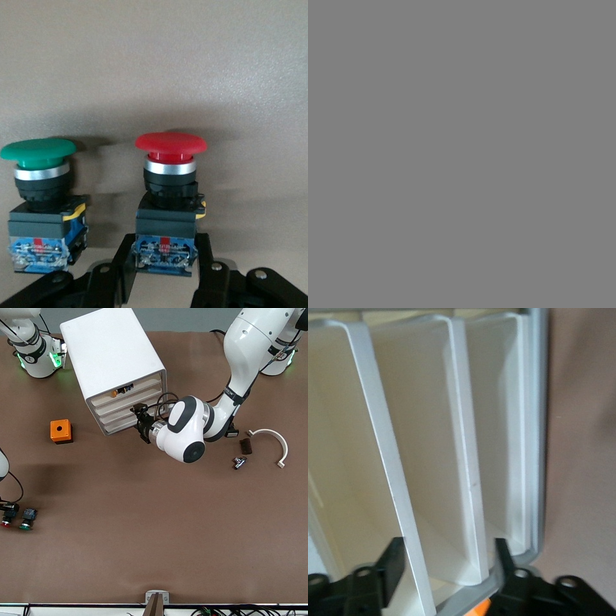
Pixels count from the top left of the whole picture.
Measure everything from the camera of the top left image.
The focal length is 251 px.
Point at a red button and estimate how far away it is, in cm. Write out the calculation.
Position in the image: (170, 145)
Edge pixels: (139, 148), (206, 148)
Apparent size = 206 - 139 = 67 px
True size ≈ 3.8 cm
Depth = focal length * true size / apparent size = 251 * 3.8 / 67 = 14.2 cm
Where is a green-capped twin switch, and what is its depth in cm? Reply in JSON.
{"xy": [38, 149], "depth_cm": 13.9}
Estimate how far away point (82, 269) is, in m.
0.181
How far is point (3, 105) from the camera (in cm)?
16.2
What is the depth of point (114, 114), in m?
0.159
